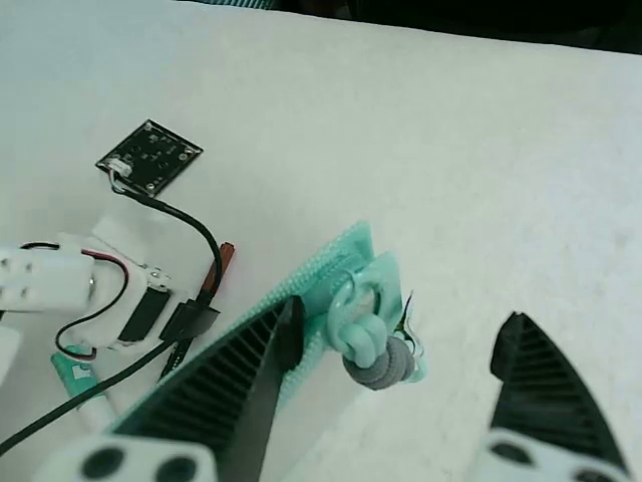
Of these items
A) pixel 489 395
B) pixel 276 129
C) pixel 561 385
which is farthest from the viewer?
pixel 276 129

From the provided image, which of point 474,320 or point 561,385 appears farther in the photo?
point 474,320

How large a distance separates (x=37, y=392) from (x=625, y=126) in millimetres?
470

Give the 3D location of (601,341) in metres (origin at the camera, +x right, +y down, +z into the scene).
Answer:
(0.170, 0.063, 0.285)

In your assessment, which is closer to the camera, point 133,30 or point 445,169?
point 445,169

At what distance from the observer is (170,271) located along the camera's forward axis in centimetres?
34.8

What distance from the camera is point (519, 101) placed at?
0.335 m

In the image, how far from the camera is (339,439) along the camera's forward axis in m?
0.295

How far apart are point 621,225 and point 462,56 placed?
16.8cm

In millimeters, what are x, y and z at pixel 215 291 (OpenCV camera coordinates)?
(-84, 37, 331)

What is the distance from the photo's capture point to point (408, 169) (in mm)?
336

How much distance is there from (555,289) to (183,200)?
281mm

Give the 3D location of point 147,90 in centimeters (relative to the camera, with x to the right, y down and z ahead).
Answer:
(-16.0, -13.2, 39.9)

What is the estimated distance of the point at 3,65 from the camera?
17.45 inches

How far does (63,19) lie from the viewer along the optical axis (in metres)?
0.445

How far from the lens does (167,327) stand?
0.895 feet

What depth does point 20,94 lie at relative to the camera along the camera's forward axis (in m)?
0.427

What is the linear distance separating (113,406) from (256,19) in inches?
13.07

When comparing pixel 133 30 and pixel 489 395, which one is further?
pixel 133 30

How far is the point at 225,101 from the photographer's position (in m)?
0.380

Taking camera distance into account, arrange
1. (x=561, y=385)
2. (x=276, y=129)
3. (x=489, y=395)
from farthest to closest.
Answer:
(x=276, y=129) → (x=489, y=395) → (x=561, y=385)

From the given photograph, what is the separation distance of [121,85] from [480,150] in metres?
0.314

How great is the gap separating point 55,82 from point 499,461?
1.594ft
